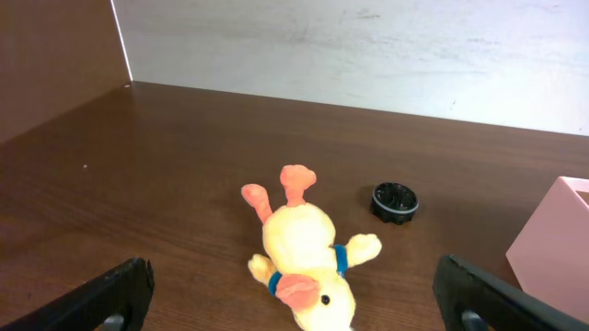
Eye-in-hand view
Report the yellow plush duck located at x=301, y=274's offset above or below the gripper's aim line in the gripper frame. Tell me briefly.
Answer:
About 102 mm down.
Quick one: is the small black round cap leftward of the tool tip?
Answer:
No.
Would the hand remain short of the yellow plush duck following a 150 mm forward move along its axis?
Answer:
No.
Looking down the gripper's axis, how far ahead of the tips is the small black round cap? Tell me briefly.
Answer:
Roughly 226 mm.
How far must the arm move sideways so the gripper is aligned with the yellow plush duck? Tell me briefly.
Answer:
Best guess: 5 mm right.
